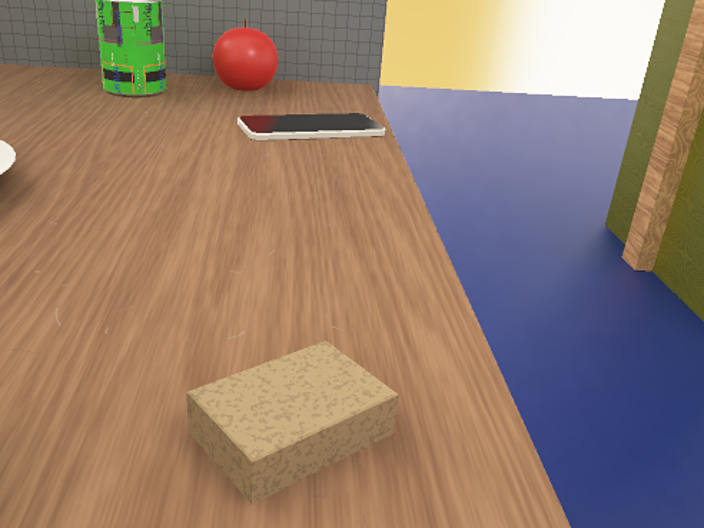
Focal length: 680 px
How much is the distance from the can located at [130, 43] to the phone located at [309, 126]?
around 241 mm
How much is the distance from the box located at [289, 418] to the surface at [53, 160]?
around 421 mm
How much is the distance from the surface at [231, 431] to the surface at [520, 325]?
around 1773 mm
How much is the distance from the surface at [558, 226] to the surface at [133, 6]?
around 2169 mm
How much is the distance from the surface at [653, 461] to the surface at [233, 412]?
around 1430 mm
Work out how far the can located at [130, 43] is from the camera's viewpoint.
around 775 mm
